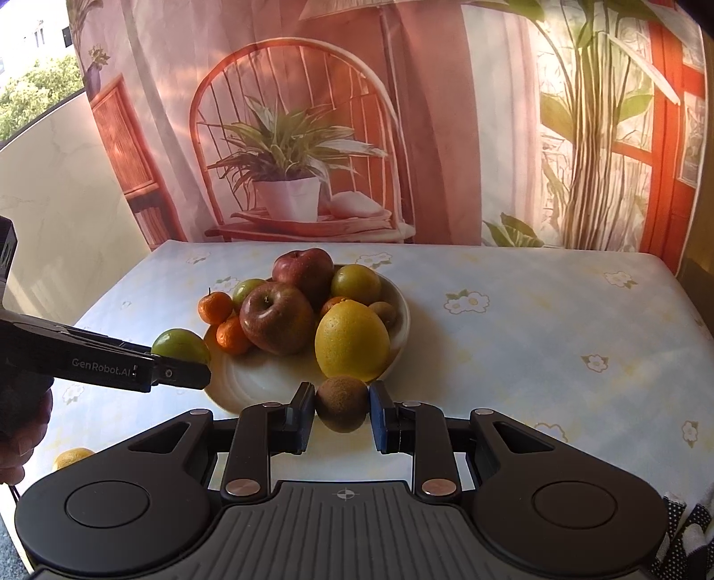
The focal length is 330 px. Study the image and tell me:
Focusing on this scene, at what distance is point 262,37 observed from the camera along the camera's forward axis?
37.3cm

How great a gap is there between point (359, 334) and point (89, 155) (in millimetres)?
1076

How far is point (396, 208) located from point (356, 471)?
1.383ft

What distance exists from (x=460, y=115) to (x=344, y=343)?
14.67 inches

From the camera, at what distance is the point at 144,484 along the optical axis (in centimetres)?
5.1

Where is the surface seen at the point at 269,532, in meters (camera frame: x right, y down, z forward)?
(-0.012, 0.037, 0.045)

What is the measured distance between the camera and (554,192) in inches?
15.84

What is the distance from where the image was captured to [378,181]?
49.5 centimetres

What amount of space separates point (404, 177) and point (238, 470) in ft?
1.624

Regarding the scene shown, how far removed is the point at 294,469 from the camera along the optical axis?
21.7 centimetres

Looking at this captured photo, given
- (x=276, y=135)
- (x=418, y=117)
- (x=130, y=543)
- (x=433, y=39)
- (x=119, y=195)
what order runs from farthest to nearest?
(x=119, y=195), (x=276, y=135), (x=418, y=117), (x=433, y=39), (x=130, y=543)

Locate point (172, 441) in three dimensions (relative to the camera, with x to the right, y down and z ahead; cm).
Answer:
(-4.4, 3.4, 7.4)

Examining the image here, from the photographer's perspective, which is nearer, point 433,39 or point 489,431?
point 489,431

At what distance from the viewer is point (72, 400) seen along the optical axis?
1.029ft

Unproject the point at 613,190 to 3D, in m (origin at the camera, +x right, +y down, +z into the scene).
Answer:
(0.402, -0.178, 0.346)

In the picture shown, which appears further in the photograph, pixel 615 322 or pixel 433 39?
pixel 433 39

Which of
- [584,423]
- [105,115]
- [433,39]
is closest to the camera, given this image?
[584,423]

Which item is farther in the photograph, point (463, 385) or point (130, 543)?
point (463, 385)

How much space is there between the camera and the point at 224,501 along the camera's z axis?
0.054m

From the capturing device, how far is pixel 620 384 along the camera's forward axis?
19.5 cm

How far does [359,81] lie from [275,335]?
37.7 centimetres

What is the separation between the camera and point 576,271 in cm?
31.6

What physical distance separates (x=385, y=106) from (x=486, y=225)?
24.5cm
